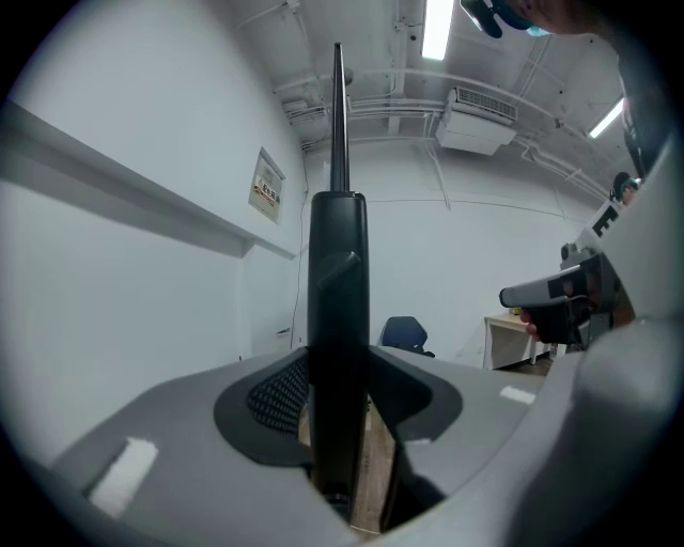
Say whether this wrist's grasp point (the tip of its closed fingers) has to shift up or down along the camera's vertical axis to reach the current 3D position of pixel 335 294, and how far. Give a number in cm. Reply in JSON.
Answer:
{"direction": "up", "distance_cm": 4.0}

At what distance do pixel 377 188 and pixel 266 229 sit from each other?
54.83 inches

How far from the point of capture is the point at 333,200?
0.104 m

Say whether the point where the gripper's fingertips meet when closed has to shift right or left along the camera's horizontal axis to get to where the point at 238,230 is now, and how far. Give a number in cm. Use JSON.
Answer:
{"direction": "left", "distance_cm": 67.6}

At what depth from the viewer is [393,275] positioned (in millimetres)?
1682

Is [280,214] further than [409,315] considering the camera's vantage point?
No

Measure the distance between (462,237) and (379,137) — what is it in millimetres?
1713

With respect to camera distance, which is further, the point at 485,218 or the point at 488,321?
the point at 485,218

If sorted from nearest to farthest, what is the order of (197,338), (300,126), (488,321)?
(197,338)
(488,321)
(300,126)

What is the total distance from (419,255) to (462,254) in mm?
533

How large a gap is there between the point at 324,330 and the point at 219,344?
112.7cm

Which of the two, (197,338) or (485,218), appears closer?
(197,338)

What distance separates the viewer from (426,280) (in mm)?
1624

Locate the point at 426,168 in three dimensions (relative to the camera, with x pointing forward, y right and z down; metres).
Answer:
(1.759, 1.127, -1.371)

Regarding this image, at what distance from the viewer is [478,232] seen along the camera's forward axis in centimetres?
158.5

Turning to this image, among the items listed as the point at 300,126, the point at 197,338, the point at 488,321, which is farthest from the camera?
the point at 300,126

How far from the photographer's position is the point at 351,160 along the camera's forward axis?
6.275 ft

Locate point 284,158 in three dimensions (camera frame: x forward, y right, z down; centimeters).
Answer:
(143.9, -59.0, -119.6)

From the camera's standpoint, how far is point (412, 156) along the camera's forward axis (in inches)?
71.01

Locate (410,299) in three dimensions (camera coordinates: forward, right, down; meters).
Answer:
(1.626, 0.743, 0.293)

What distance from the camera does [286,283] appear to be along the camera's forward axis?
5.396 feet

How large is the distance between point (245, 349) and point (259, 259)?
0.710m

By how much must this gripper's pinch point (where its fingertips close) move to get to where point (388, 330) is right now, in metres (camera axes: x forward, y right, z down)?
(1.335, 0.440, 0.501)

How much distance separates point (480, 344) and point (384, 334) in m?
1.241

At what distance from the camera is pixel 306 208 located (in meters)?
1.918

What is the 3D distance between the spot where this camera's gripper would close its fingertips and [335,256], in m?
0.065

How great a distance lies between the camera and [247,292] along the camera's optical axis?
3.535 ft
